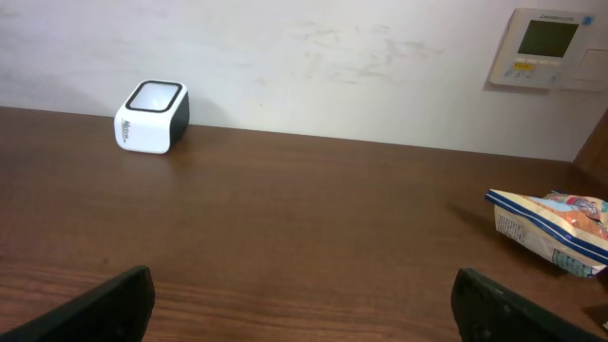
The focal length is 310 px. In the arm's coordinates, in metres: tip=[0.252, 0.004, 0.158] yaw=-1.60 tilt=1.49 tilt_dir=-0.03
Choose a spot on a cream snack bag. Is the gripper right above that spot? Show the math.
Cream snack bag: at (556, 223)
Where the gripper would land: below the picture
Error right in the picture ≈ 0.282 m
Error up in the picture ≈ 0.194 m
Picture right, in the arm's axes = (cos(yaw), sin(yaw)) = (cos(-1.60), sin(-1.60)) = (-0.029, -1.000)
Picture up, in the arm's axes = (-sin(yaw), cos(yaw)) = (1.000, -0.029)
Move = error right × picture right + error up × picture up = 0.282 × (-0.029, -1.000) + 0.194 × (1.000, -0.029) = (0.186, -0.288) m
New position = tip + move = (0.252, 0.004) + (0.186, -0.288) = (0.438, -0.284) m
Length of the move = √(0.186² + (-0.288)²) = 0.343 m
Lined up (within 0.02 m)? 0.343 ≥ 0.02, so no
